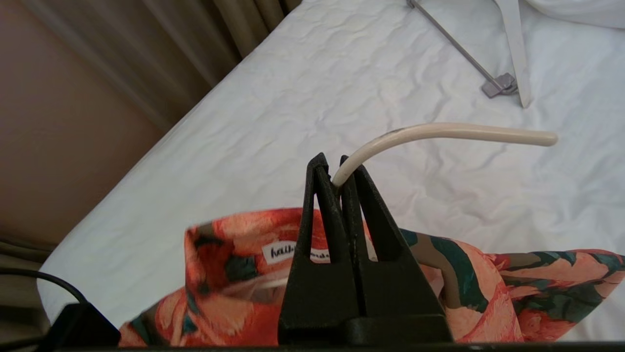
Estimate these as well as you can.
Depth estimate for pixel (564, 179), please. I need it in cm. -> 44.8 cm
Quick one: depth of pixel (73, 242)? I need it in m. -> 0.636 m
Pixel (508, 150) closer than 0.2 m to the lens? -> no
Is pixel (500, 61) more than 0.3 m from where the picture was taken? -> yes
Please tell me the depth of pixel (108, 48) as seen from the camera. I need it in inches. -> 48.5 in
